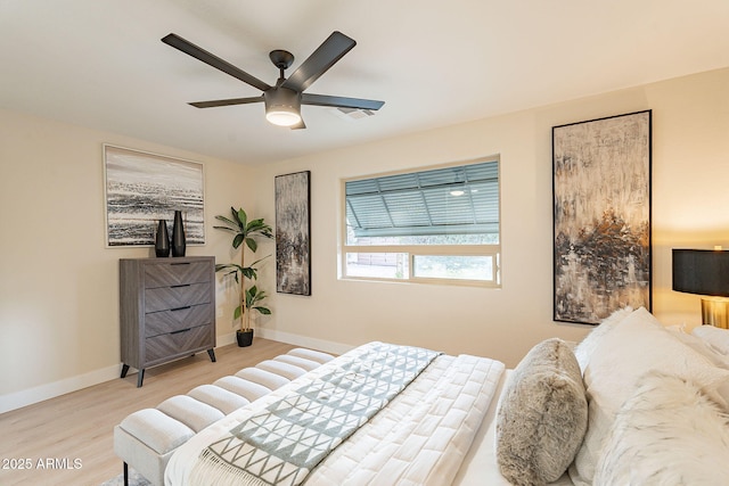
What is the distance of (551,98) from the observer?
101 inches

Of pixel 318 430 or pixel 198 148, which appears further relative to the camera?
pixel 198 148

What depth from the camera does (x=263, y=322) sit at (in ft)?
15.1

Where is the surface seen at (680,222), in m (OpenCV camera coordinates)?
(2.26, -0.15, 2.27)

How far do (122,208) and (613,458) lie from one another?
4168mm

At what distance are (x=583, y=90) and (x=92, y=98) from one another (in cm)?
382

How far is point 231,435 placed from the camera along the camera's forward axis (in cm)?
126

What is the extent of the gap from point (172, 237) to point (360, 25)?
10.0ft

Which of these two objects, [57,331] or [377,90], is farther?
[57,331]

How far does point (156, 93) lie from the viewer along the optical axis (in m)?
2.42

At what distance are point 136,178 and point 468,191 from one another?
3558mm

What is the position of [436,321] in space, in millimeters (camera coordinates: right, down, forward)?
(741, 805, 3250)

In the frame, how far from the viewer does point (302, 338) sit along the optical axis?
4.19 m

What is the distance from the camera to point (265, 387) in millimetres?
1854

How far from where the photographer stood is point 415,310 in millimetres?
3383

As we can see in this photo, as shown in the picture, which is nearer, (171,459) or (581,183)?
(171,459)

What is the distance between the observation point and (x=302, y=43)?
1.85 meters

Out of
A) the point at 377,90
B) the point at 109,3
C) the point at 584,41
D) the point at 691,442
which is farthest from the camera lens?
the point at 377,90

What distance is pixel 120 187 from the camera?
3334mm

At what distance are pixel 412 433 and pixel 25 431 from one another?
9.72 feet

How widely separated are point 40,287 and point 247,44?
2.88 meters

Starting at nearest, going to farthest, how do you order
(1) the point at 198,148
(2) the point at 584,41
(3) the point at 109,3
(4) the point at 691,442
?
1. (4) the point at 691,442
2. (3) the point at 109,3
3. (2) the point at 584,41
4. (1) the point at 198,148

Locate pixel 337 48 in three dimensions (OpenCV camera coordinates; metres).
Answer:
(-0.12, -0.91, 1.48)
